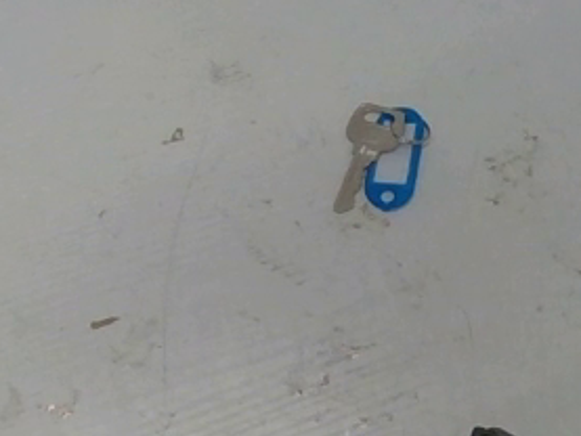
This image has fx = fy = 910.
Can you tell how far the spot at pixel [315, 61] is from the camera in millimetres? Roughly is fine. Reply in plain English. Answer: 435 mm, roughly.
Tell me how far into the scene the spot at pixel [433, 369] sits, measured from the camera. Use millimetres. Roughly is fine. Reply in plain English. Answer: Somewhere near 384 mm.
distance from camera to the spot at pixel [439, 344] in millimetres? Roughly is fine. Reply in plain English. Answer: The depth is 387 mm.
distance camera the spot at pixel [376, 298]
Use millimetres. Roughly is fine. Reply in plain English. Answer: Roughly 395 mm.
